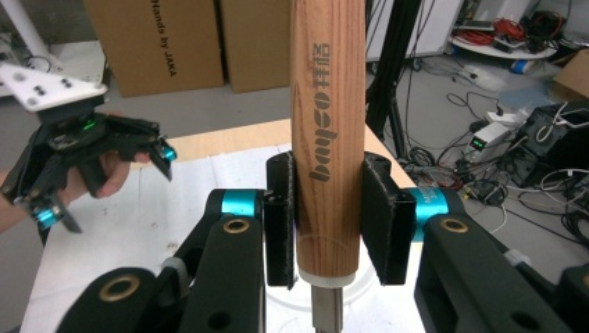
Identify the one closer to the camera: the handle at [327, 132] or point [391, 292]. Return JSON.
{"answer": "handle at [327, 132]"}
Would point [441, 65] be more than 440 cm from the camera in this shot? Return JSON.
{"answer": false}
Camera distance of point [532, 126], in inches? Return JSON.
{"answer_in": 50.0}
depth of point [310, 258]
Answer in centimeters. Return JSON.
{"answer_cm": 9.8}
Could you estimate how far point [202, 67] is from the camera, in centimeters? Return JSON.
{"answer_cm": 186.2}
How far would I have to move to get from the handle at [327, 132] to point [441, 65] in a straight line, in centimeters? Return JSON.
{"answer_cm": 253.4}
